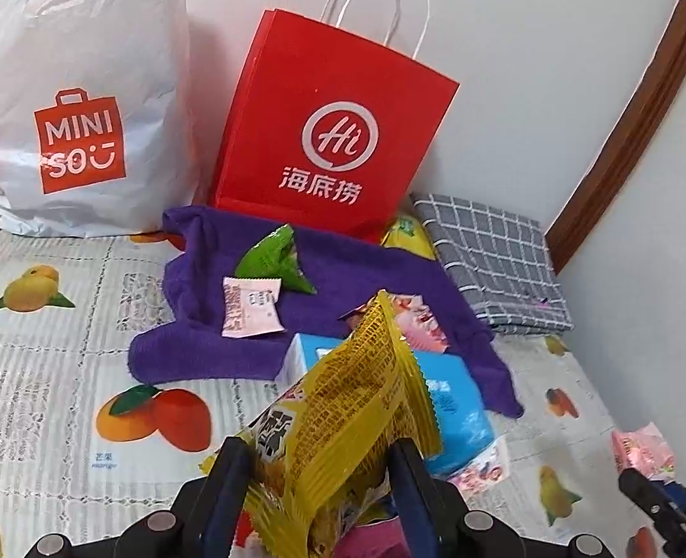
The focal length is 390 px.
Can you tell how far pixel (633, 435) is from the camera?
Answer: 0.20 metres.
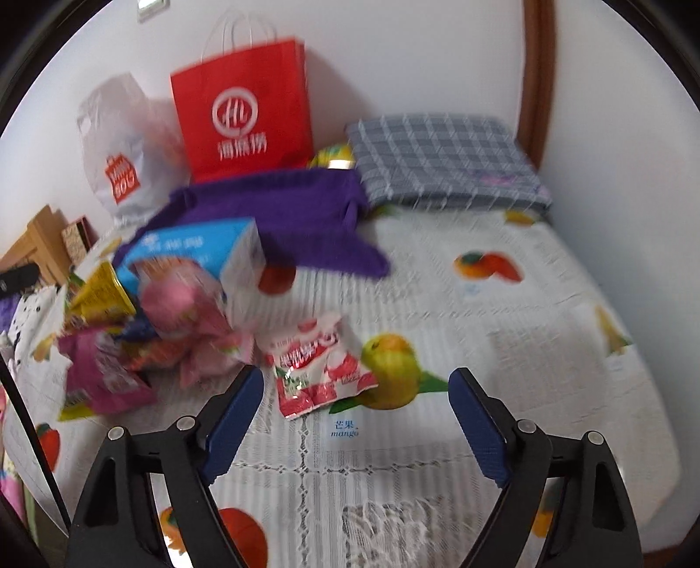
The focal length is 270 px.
Can you tell how far pixel (468, 374) is from the camera?
Answer: 0.10 metres.
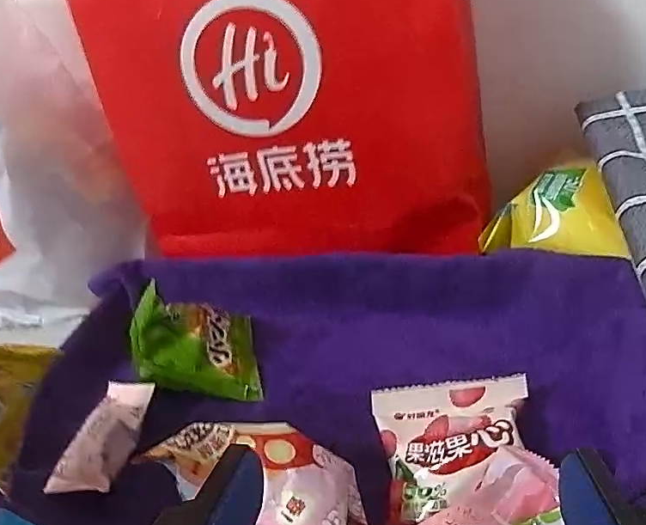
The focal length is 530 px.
Can you tell how far pixel (590, 403) is from the camera?
Answer: 0.20 metres.
